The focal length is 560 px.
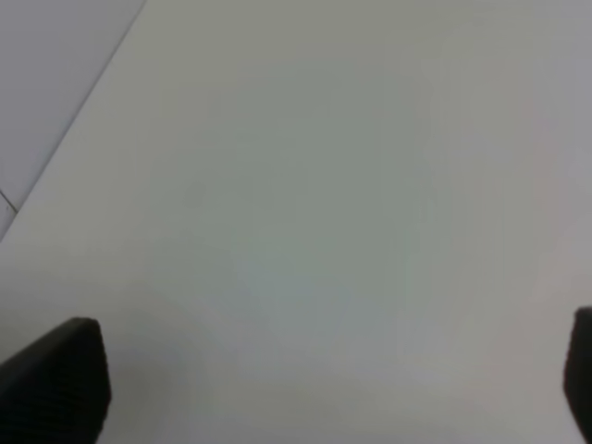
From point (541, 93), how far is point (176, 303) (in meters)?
0.343

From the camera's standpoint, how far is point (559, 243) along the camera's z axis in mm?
373

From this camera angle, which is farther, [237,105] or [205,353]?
[237,105]

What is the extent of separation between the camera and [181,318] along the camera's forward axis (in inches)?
13.50

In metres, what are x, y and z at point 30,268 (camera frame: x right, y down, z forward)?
(-0.173, 0.032, 0.370)

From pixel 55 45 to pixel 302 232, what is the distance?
0.886 ft

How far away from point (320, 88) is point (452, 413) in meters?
0.291

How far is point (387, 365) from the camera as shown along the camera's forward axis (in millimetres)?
320

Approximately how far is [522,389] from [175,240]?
231 mm

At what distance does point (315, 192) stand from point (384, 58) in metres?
0.178

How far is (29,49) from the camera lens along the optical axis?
17.35 inches

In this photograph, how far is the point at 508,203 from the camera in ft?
1.301

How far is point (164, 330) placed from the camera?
33.8 centimetres

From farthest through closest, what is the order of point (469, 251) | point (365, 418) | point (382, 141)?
point (382, 141)
point (469, 251)
point (365, 418)

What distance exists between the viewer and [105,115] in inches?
18.55

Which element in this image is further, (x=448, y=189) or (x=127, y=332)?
(x=448, y=189)

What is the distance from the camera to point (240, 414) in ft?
0.999

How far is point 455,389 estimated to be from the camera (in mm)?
311

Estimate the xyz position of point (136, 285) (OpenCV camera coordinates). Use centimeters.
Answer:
(-10.1, 4.2, 36.0)

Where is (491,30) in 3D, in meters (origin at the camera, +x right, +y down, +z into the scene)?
(0.185, -0.177, 0.535)

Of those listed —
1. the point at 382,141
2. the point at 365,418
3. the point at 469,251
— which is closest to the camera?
the point at 365,418

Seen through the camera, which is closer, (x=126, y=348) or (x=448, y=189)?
(x=126, y=348)

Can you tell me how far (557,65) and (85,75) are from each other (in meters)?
0.416
